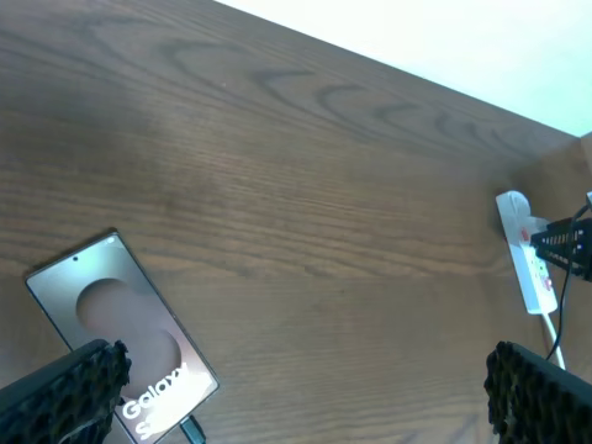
The camera depth at point (x=426, y=227) is 0.573 m.
From where the picture was taken, point (x=91, y=79) is about 0.391 m away.
When point (x=539, y=368) and point (x=545, y=139) are compared by distance to the camera, the closer is point (x=539, y=368).
Point (x=89, y=396) appears at a camera distance of 0.088 m.
Point (x=48, y=175) lies at roughly 0.344 m from the camera.
In this image, the depth of point (x=47, y=349) is roughly 0.305 m.
Straight-line distance, point (x=48, y=175) to point (x=426, y=227): 0.461 m.
